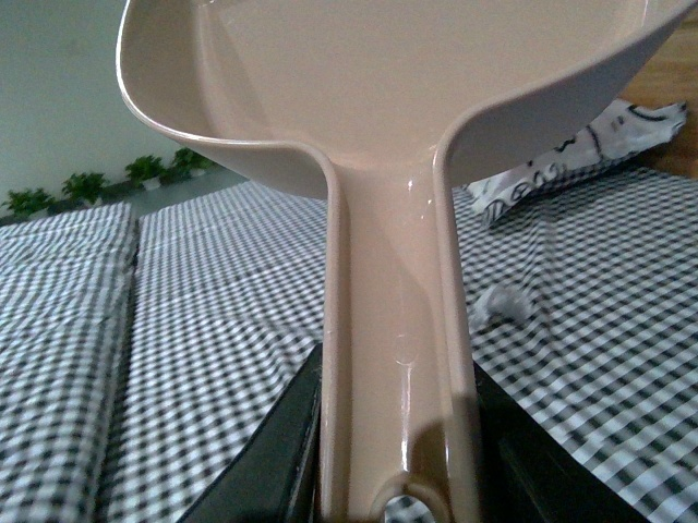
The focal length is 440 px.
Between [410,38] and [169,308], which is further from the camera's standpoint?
[169,308]

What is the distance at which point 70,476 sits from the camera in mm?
428

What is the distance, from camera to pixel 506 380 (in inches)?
19.16

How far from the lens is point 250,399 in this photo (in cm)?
53.7

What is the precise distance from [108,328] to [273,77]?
624mm

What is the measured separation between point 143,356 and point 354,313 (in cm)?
66.9

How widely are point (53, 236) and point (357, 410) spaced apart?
4.133ft

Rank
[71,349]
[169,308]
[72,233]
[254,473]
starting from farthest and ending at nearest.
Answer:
[72,233] → [169,308] → [71,349] → [254,473]

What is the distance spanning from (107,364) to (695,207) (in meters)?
0.973

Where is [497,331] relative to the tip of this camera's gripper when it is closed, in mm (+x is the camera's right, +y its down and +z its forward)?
(183, 61, 457)

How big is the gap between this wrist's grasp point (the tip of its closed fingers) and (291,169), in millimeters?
55

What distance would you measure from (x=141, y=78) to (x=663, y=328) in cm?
58.8

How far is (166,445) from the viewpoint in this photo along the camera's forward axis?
49.4cm

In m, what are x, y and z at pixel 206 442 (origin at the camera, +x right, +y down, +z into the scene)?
(-0.160, 0.197, 0.487)

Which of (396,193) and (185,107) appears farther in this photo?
(185,107)

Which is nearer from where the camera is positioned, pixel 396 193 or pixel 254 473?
pixel 254 473

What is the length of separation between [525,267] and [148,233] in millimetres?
923

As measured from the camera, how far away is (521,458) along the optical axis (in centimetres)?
6.5

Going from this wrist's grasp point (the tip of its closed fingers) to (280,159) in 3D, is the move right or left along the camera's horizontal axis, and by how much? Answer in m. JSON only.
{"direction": "left", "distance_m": 0.026}

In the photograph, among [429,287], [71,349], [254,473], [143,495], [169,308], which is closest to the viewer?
[254,473]

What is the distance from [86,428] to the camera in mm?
492

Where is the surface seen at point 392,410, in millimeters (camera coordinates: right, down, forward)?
(8, 26, 80)

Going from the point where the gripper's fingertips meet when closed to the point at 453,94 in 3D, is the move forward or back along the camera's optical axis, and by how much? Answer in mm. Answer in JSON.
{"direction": "forward", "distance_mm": 66}

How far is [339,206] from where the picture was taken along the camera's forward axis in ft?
0.320

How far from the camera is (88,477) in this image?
443 mm

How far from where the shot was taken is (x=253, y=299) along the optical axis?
75.4cm

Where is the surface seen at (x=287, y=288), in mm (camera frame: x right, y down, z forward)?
(-107, 36, 762)
